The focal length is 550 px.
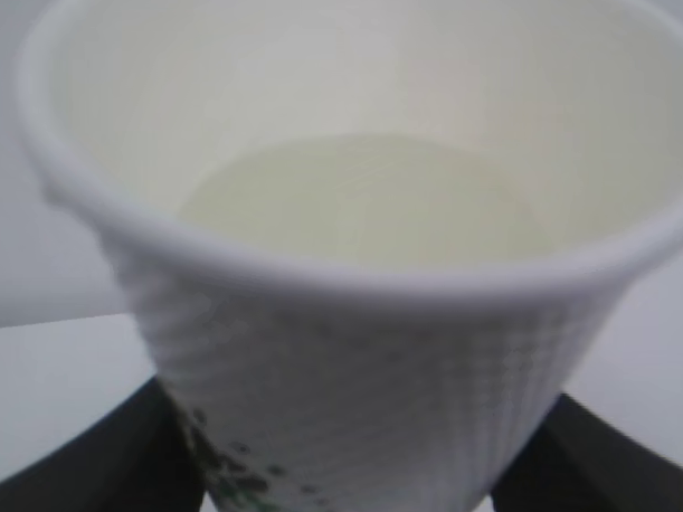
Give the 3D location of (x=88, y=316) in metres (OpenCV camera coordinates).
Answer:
(-0.152, 0.036, 0.333)

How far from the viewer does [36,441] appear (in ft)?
0.814

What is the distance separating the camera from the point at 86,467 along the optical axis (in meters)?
0.071

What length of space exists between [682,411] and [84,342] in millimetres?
307

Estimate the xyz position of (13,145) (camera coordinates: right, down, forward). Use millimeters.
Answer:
(-154, -52, 258)

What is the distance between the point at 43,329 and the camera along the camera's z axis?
11.99 inches

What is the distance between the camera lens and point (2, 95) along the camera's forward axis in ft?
0.790

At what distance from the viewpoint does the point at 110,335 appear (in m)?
0.302

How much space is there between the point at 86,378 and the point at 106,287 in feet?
0.209

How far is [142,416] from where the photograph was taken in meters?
0.084

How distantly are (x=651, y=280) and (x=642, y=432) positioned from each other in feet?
0.421

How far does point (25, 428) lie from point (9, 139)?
13.3cm

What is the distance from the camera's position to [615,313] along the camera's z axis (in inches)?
12.90

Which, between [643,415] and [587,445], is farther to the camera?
[643,415]

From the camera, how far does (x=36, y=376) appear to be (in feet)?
0.913

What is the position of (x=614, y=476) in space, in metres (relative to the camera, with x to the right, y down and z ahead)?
(0.035, 0.028, 0.072)

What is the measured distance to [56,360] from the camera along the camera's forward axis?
0.287 m

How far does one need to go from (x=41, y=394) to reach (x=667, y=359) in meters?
0.323
